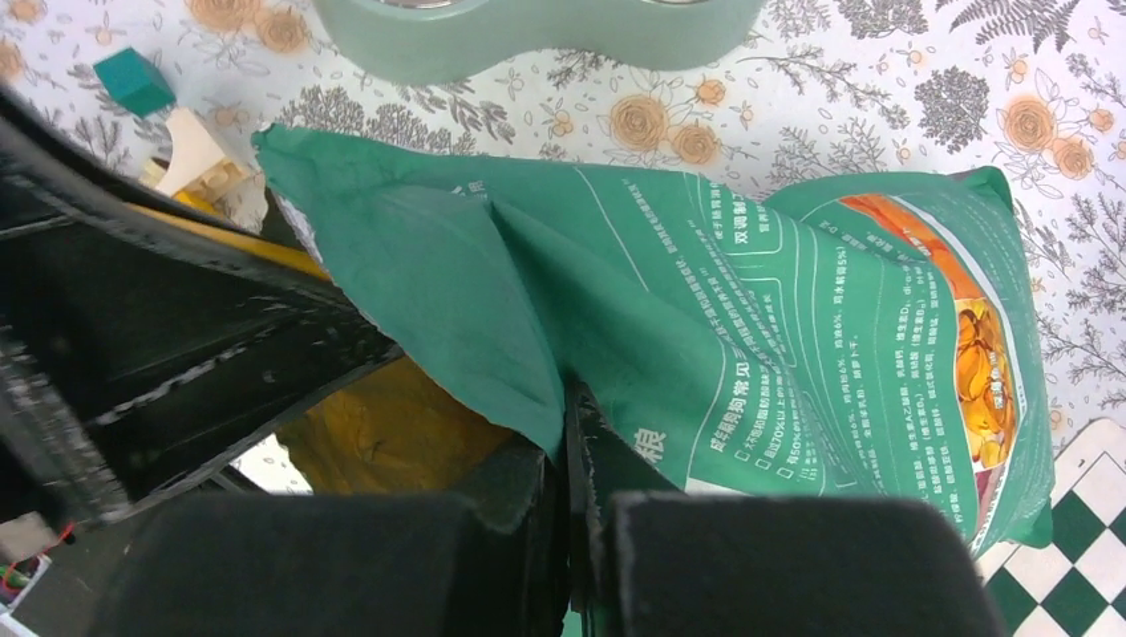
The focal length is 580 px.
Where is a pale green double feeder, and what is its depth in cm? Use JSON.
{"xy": [416, 40], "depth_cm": 34.2}
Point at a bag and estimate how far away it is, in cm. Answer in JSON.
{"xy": [792, 332], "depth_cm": 18.0}
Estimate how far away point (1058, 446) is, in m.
0.401
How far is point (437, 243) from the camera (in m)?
0.131
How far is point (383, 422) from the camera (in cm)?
15.9
